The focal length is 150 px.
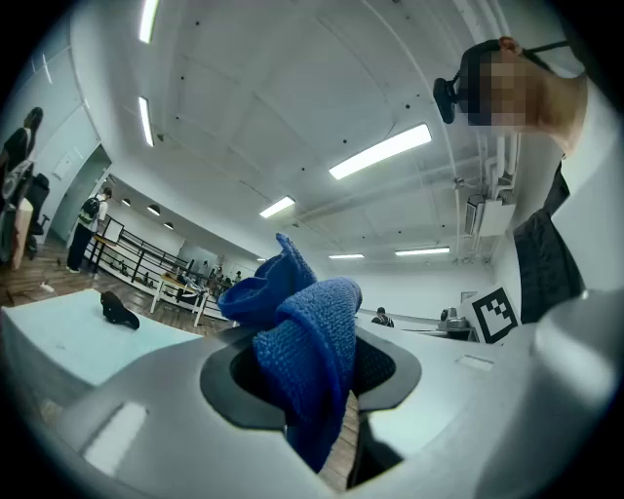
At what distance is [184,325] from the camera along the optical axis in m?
2.071

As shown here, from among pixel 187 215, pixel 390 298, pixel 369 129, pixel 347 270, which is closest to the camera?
pixel 369 129

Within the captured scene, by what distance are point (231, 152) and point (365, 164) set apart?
9.718 ft

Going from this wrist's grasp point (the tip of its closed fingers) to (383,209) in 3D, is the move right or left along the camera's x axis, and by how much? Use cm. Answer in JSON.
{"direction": "right", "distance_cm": 159.1}

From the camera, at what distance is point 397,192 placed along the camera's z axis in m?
2.435

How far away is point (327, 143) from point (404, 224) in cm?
246.2

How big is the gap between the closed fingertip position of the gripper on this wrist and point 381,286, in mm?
5175

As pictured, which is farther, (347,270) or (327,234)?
(347,270)

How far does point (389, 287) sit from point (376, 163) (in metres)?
3.766

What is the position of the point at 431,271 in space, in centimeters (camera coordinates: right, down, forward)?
(350.6, 70.9, 355.0)

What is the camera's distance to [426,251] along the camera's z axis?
275.7cm

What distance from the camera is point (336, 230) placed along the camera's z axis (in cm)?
426.6

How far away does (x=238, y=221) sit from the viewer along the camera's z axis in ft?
13.132

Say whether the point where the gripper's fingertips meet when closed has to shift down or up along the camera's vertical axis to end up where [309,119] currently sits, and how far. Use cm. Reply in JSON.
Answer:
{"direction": "up", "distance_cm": 204.2}

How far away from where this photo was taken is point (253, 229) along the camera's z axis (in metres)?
4.305

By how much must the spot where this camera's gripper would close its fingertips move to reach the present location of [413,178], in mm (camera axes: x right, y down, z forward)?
(1756, -1225, 1974)

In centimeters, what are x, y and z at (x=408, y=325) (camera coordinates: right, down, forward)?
(279.6, 224.7, 349.1)

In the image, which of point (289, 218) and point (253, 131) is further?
point (289, 218)

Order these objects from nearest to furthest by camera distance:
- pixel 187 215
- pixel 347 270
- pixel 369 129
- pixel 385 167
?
pixel 369 129 < pixel 385 167 < pixel 187 215 < pixel 347 270

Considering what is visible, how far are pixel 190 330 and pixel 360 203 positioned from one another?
4125 millimetres

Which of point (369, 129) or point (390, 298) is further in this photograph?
point (390, 298)

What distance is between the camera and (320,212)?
3684 mm

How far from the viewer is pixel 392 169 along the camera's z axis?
2.142 metres

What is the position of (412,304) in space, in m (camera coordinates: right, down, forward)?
(2.976, 1.679, 3.629)

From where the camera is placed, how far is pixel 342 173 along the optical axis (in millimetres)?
1700

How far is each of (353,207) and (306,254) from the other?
308.8cm

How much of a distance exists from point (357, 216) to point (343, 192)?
793 millimetres
